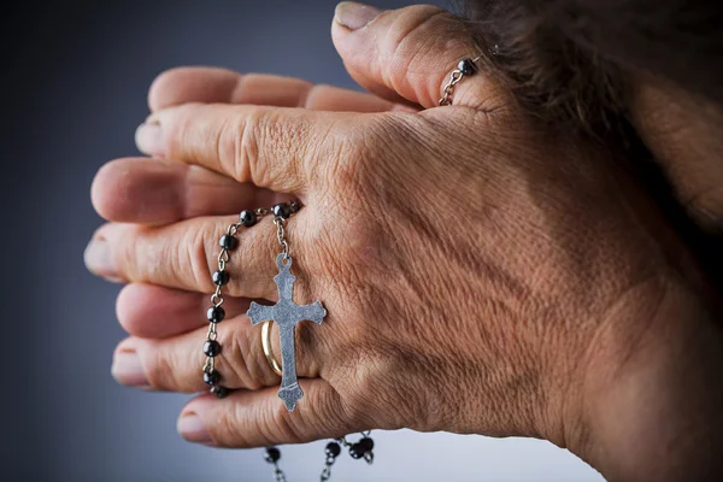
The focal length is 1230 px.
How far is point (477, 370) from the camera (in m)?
0.309
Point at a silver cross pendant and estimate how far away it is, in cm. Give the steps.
Pixel: (287, 327)
Opposite edges: (283, 253), (291, 411)
Apparent size = sqrt((291 - 283)^2 + (411 - 253)^2) = 158 px
Actual size ≈ 4.1 cm
Depth = focal length * actual size / apparent size = 1230 * 4.1 / 158 = 31.9 cm
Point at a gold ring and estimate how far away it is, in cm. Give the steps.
Pixel: (269, 347)
Opposite edges: (264, 322), (276, 374)
Apparent size = sqrt((276 - 264)^2 + (374 - 322)^2) = 53 px
Actual size ≈ 1.4 cm
Depth = focal length * actual size / apparent size = 1230 * 1.4 / 53 = 32.5 cm
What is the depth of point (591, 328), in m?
0.294
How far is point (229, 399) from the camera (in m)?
0.348
